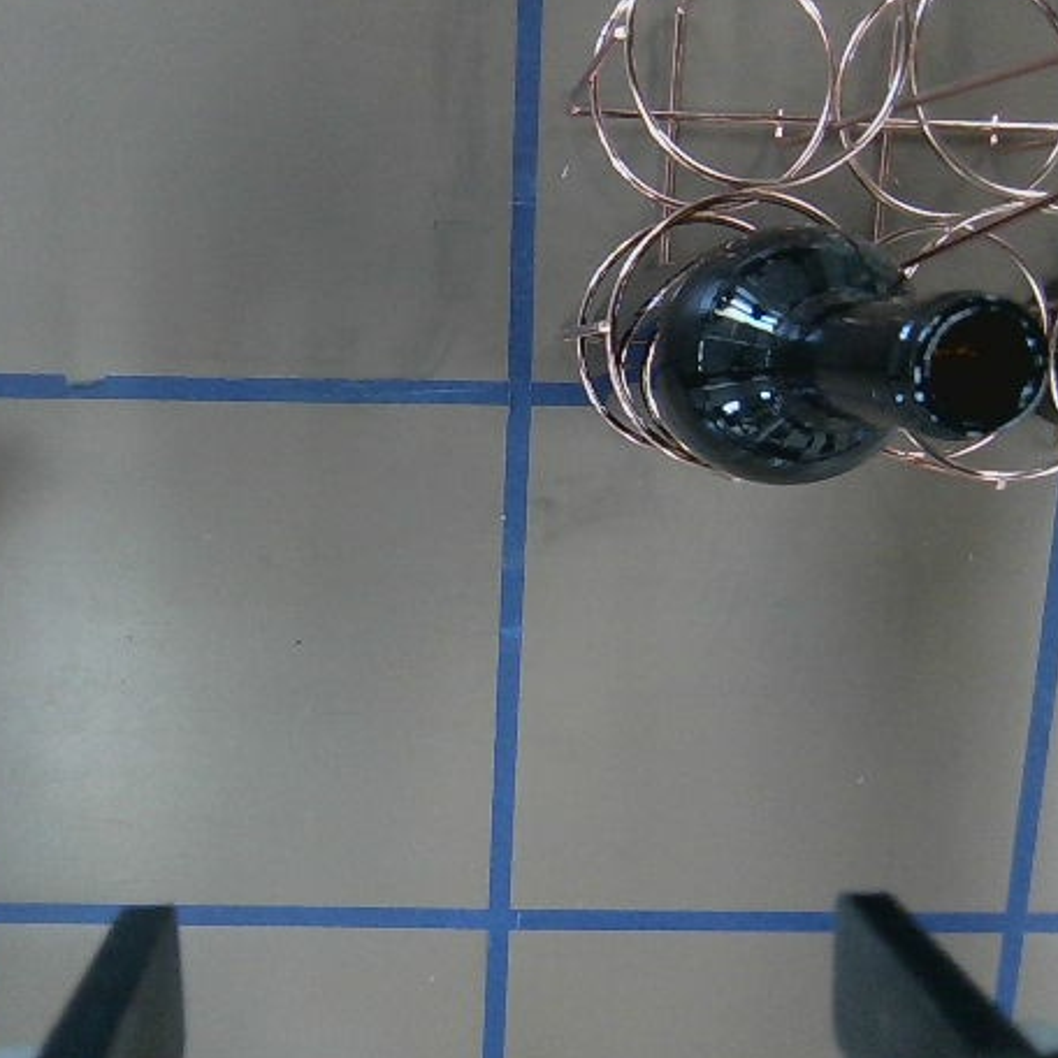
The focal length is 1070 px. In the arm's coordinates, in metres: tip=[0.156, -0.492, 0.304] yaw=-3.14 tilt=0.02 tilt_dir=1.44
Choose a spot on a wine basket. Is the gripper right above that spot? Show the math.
Wine basket: pixel (882, 114)
Spot straight below the gripper: (452, 581)
Gap right in the image ≈ 0.136 m
Gap up in the image ≈ 0.167 m
Image right, in the arm's axes = (cos(yaw), sin(yaw)) = (cos(-3.14), sin(-3.14)) = (-1.000, -0.002)
Image up, in the arm's axes = (-sin(yaw), cos(yaw)) = (0.002, -1.000)
Move = gap right × image right + gap up × image up = 0.136 × (-1.000, -0.002) + 0.167 × (0.002, -1.000) = (-0.136, -0.167) m
Goal = tip + move = (0.156, -0.492) + (-0.136, -0.167) = (0.020, -0.659) m
Length of the move = √((-0.136)² + (-0.167)²) = 0.215 m
Lined up (within 0.02 m)? 0.215 ≥ 0.02, so no
